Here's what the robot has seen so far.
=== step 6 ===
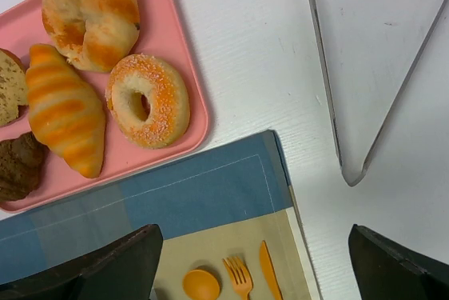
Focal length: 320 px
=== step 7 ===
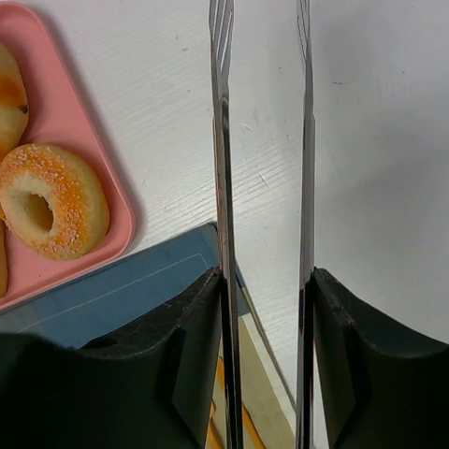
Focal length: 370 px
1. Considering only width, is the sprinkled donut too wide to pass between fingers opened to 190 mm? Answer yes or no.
no
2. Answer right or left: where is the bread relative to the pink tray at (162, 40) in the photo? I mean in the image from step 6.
left
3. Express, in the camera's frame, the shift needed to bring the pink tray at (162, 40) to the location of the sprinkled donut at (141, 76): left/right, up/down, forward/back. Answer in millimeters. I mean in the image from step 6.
13 mm left / 47 mm down / 26 mm back
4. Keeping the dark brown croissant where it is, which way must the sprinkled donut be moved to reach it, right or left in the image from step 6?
left
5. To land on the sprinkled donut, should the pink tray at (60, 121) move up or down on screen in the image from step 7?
down
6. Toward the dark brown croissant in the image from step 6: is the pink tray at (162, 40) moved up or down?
down
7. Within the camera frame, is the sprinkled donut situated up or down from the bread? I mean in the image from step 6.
down
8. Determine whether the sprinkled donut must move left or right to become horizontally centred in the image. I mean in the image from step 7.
right
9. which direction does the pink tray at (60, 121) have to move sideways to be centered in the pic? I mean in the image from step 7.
right
